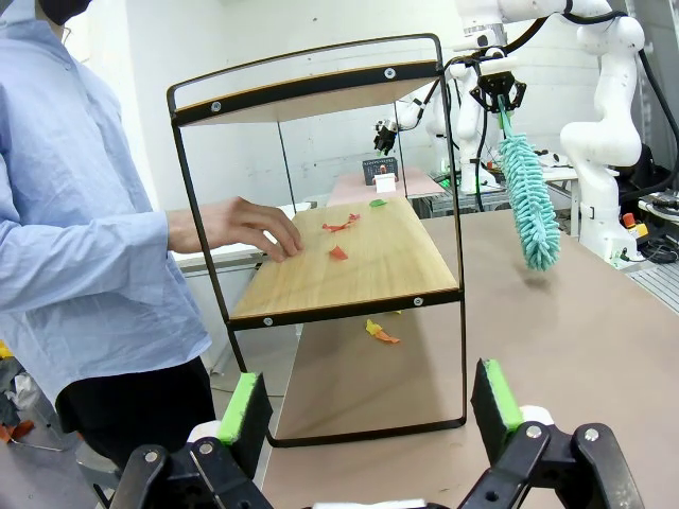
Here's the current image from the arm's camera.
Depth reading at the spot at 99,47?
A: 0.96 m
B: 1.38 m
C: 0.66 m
B
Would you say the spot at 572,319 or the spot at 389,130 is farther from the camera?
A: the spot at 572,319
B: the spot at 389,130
B
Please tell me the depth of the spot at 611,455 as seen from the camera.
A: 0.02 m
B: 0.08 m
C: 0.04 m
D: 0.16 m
B
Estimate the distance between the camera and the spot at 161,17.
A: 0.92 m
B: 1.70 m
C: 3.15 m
B
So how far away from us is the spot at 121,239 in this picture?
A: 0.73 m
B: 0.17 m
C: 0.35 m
C
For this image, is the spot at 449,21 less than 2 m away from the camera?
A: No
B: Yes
A
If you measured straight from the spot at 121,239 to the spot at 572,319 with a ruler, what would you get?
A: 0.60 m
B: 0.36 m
A
